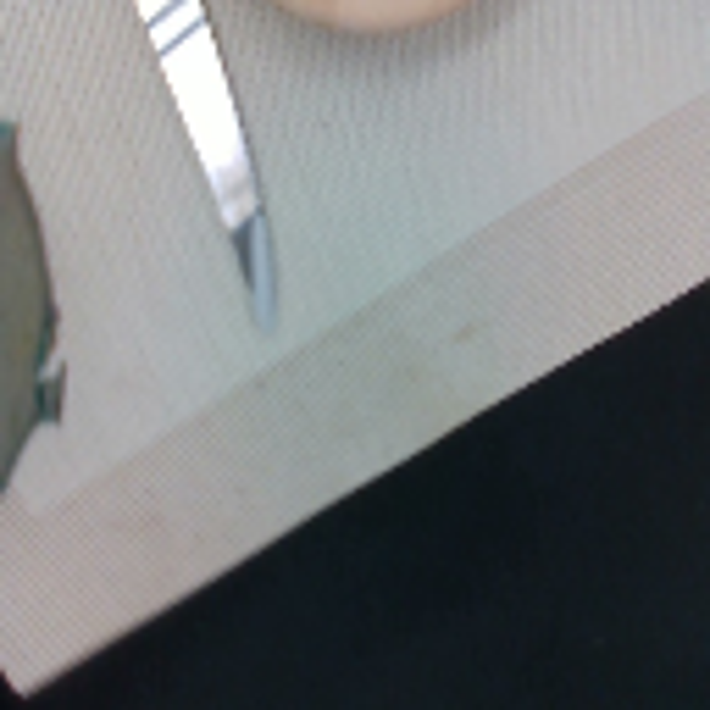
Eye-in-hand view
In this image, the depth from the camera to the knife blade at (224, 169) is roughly 7.5 inches.
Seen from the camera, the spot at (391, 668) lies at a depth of 9.5 inches.
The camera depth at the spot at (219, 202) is 7.6 inches.
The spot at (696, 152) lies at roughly 7.2 inches from the camera.
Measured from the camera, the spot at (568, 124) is 7.1 inches away.
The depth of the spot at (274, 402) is 8.4 inches.
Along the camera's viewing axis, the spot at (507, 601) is 9.1 inches out.
